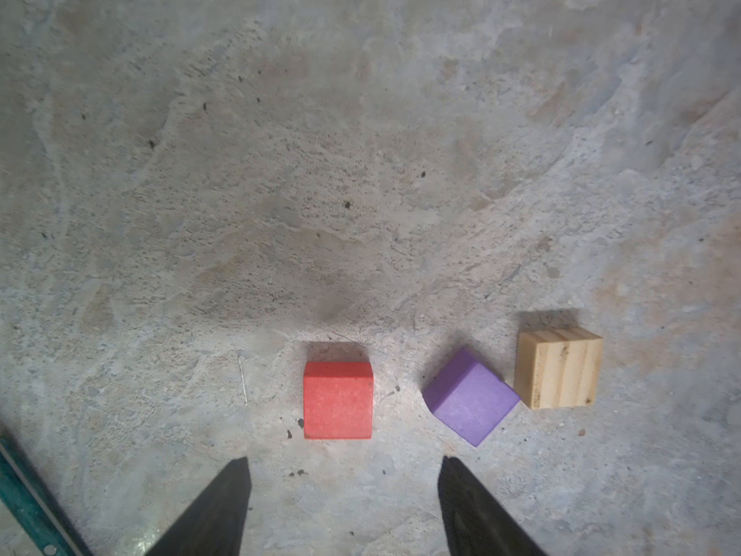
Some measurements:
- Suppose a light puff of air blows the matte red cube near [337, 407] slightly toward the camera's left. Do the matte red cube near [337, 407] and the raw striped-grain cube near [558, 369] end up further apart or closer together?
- Further apart
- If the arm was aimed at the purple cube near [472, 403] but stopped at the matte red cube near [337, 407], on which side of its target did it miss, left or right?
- Left
